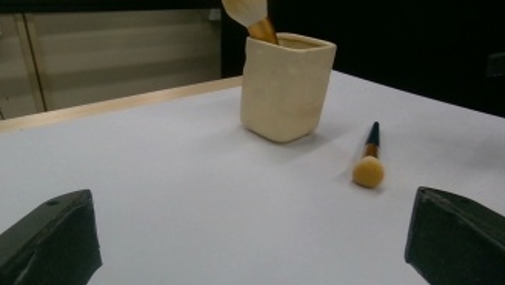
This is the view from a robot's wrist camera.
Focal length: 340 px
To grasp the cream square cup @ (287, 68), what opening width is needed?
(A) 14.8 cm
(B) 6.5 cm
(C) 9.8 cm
(C)

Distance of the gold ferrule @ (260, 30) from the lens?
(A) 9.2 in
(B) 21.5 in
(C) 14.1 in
(C)

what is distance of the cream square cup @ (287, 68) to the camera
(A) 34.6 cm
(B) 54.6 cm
(A)

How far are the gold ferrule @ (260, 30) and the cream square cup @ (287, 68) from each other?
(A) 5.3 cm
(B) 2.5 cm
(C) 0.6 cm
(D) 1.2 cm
(A)

